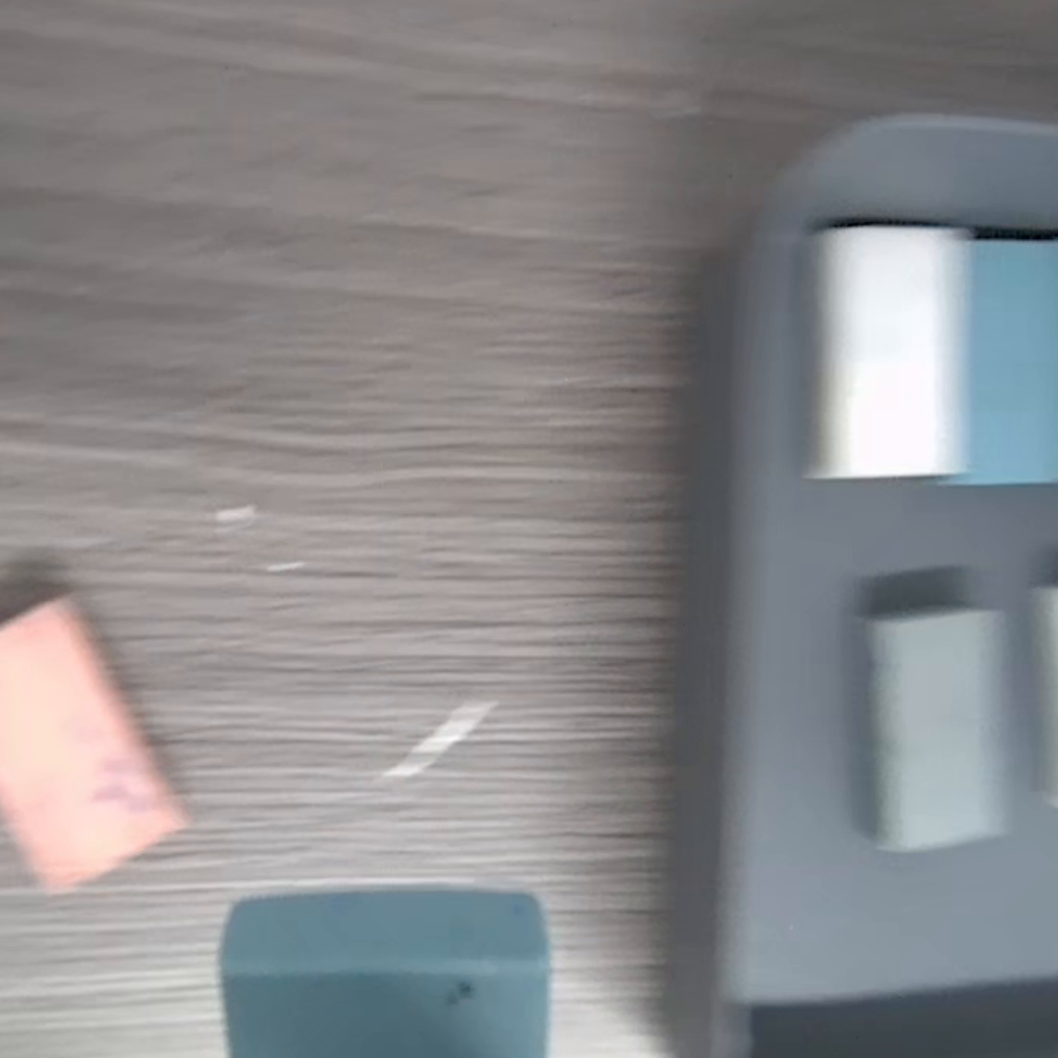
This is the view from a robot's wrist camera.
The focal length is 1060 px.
<question>Hit the grey eraser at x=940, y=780 from its left side, as seen in the image: would it move toward the picture's middle?</question>
<answer>No</answer>
<question>Were the grey eraser exchanged with an item placed at the very middle of the picture, in which direction, left or right, would the item be carried?</question>
<answer>Right</answer>
